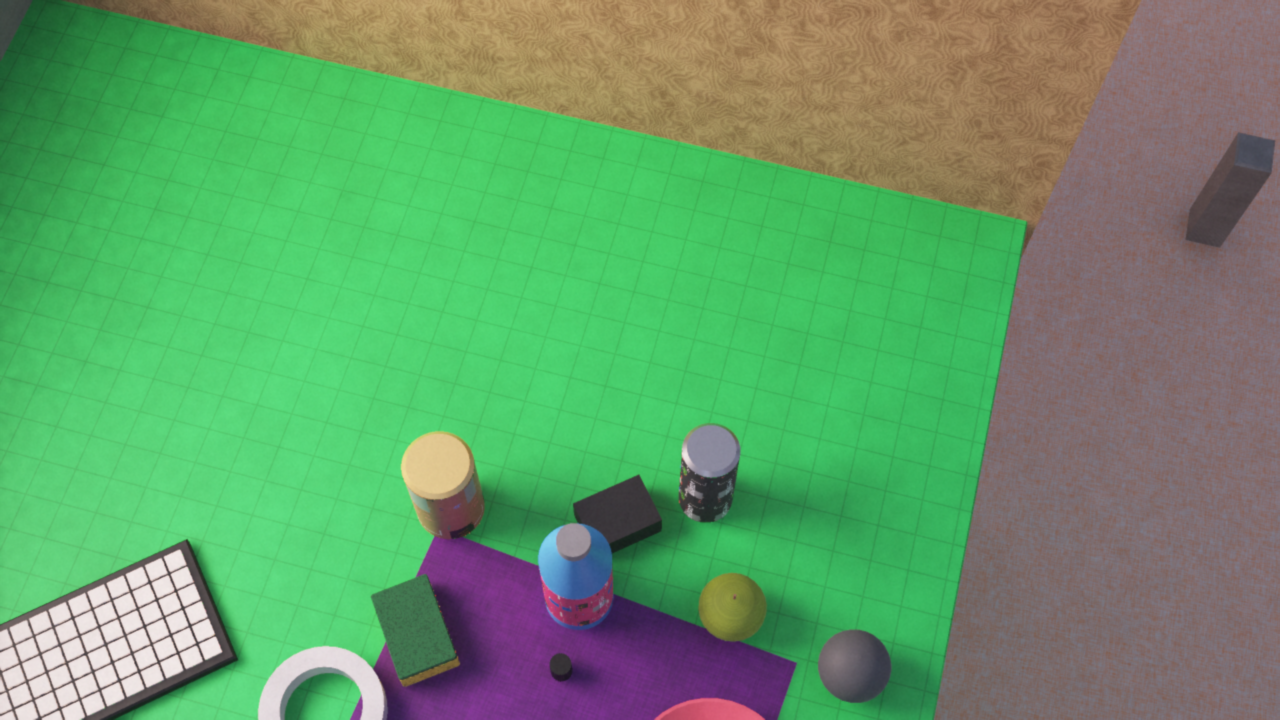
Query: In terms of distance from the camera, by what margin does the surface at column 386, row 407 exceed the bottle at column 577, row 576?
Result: 0.7 feet
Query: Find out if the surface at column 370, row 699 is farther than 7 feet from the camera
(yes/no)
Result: no
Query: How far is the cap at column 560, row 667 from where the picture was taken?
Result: 4.8 feet
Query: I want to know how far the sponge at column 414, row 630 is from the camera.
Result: 4.8 feet
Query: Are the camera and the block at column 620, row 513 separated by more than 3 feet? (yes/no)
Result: yes
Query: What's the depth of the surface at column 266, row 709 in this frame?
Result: 4.8 feet
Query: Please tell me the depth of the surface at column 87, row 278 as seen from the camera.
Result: 5.5 feet
